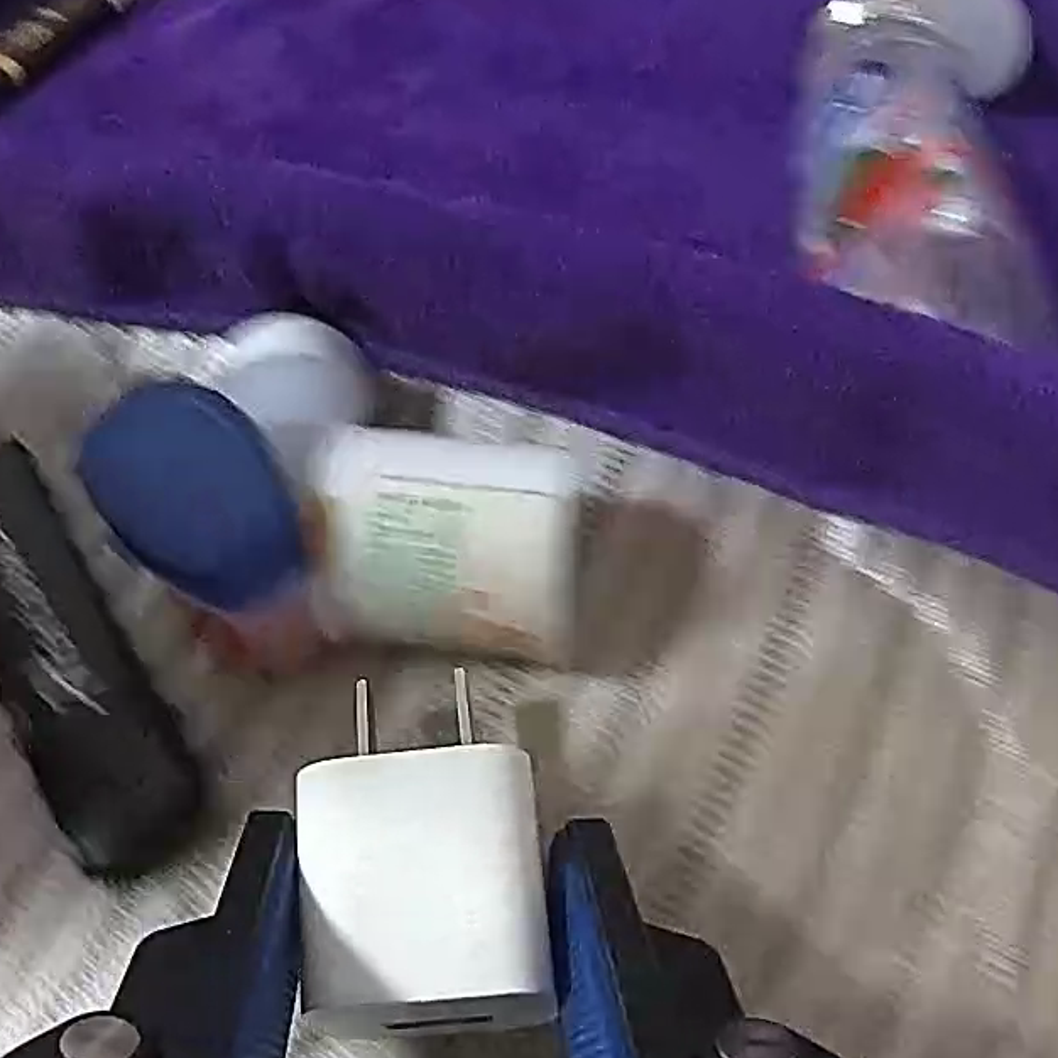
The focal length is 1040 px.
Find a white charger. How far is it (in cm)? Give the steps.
Pixel: (411, 845)
Edge pixels: (298, 860), (536, 846)
Apparent span = √((536 − 298)² + (860 − 846)²) = 238 px
Actual span ≈ 2.4 cm
Depth = focal length × actual span ÷ apparent span = 1040 × 2.4 ÷ 238 = 10.5 cm
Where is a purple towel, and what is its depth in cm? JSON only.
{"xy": [477, 112], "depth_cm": 20.1}
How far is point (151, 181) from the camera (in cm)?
15.5
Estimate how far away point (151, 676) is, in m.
0.149
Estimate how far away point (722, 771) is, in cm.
13.1
